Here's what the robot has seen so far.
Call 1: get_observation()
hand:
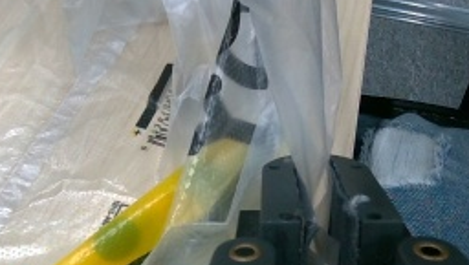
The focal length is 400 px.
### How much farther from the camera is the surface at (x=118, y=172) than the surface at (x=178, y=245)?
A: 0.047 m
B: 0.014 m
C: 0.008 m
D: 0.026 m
A

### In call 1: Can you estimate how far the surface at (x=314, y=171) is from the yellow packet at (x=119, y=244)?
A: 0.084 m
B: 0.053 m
B

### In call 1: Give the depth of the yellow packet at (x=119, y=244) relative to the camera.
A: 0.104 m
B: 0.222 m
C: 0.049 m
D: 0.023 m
A

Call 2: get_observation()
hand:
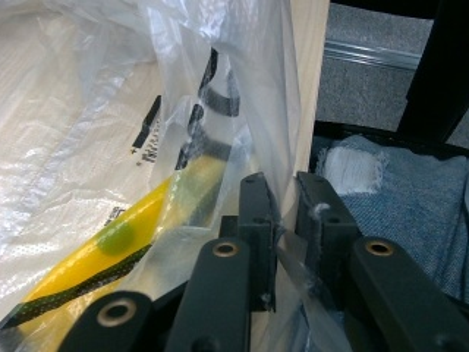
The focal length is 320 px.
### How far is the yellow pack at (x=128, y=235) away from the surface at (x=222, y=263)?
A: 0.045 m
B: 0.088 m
A

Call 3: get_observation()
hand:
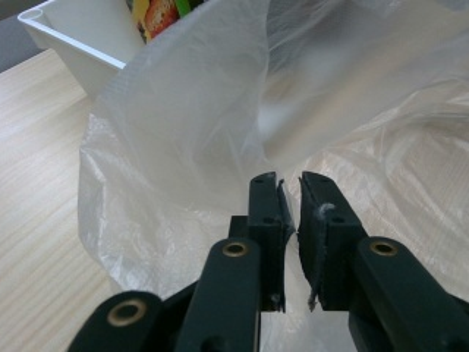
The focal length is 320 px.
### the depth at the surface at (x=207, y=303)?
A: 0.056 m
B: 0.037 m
A

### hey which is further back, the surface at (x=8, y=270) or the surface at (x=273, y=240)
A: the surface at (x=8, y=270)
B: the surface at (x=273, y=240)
A

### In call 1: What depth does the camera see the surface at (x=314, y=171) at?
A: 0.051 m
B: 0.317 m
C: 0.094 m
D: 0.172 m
C

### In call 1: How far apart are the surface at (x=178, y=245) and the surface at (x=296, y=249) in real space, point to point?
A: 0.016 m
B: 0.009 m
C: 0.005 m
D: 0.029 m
D

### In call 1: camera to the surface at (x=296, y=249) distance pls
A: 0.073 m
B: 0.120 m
A

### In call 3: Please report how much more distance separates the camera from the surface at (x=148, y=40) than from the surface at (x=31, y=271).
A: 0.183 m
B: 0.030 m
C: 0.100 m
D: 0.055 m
C

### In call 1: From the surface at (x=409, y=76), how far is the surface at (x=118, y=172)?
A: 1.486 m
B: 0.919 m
B

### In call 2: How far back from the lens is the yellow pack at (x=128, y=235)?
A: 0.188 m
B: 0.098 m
B

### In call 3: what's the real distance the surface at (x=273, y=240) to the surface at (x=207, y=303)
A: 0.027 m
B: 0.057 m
A

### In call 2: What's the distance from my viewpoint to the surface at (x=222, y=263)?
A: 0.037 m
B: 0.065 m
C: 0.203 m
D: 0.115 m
B

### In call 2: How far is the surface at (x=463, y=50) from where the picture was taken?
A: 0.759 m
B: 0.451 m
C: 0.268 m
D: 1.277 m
C

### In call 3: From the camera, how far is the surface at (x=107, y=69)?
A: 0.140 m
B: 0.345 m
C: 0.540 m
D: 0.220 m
D

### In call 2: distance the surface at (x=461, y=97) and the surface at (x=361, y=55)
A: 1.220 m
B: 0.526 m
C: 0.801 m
C

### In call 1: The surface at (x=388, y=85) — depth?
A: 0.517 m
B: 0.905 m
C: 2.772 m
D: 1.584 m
B

